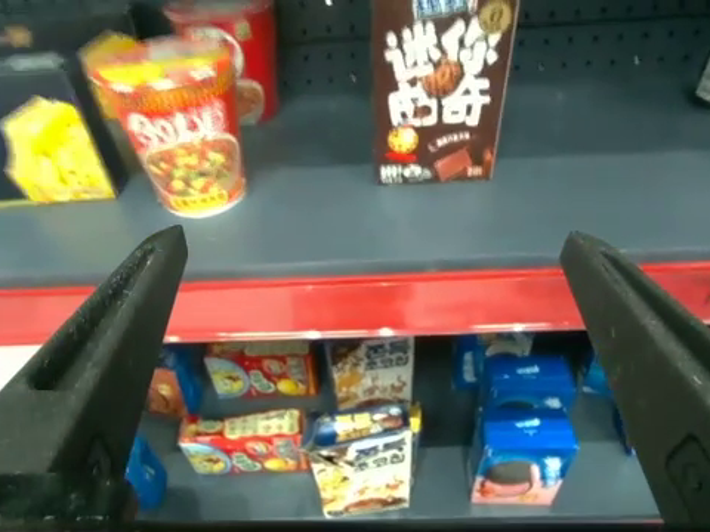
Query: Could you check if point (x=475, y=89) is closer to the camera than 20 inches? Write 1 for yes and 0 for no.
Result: 1
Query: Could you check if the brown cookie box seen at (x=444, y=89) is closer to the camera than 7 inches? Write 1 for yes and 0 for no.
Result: 0
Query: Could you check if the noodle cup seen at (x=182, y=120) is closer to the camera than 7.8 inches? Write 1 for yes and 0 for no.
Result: 0
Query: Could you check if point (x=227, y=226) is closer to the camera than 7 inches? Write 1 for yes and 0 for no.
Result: 0
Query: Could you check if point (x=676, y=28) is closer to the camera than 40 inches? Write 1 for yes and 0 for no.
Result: 1
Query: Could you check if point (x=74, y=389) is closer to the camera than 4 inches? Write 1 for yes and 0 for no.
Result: 1
